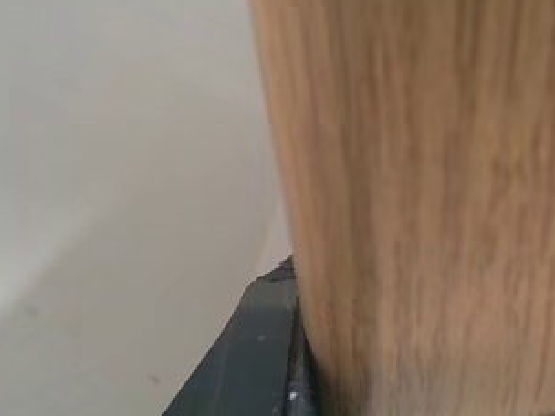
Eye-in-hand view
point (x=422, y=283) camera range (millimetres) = 59
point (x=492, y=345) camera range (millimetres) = 62
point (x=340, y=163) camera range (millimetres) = 55
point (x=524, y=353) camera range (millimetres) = 62
